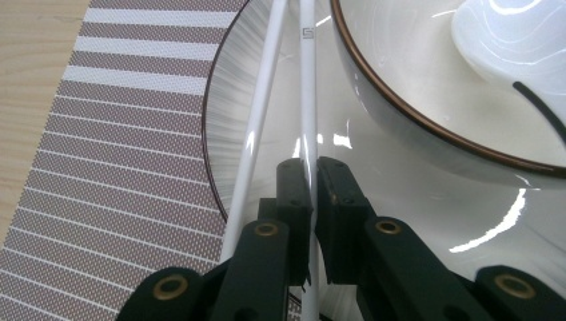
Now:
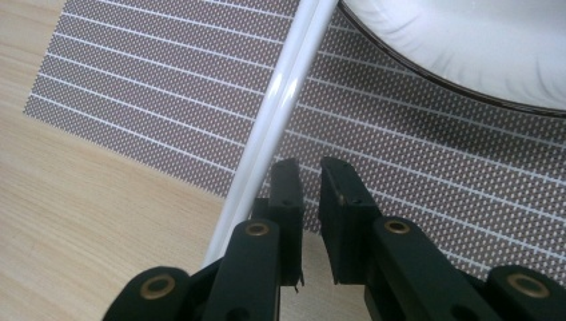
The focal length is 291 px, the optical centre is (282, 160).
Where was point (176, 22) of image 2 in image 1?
[121, 214]
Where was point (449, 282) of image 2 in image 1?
on the gripper
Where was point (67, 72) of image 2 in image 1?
[22, 266]
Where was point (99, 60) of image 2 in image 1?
[52, 253]
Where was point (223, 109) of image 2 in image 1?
hidden
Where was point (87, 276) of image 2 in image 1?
out of view
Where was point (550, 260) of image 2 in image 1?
out of view
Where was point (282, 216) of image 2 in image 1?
on the gripper
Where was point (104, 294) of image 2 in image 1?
out of view
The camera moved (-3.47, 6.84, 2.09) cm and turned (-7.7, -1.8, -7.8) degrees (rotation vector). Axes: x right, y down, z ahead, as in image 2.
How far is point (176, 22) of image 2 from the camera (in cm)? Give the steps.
Same point in image 1: (121, 214)
Lens distortion: small
Corrected for the turn = (121, 214) rotated by (7.7, 1.8, 7.8) degrees = (131, 153)
Parallax in y = 153 - 22 = 131 px
Pixels from centre = 153 - 160 = -7 px
Depth = (focal length * move down - pixels from centre * move ahead) / parallax = (291 * 6.84 - (-7) * 2.09) / 131 = (1990.44 - (-14.63)) / 131 = 2005.07 / 131 = 15.3 cm
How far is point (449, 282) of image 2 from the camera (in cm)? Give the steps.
Same point in image 1: it moves with the camera, so can't triangulate
Depth by eye ≈ 5.1 cm
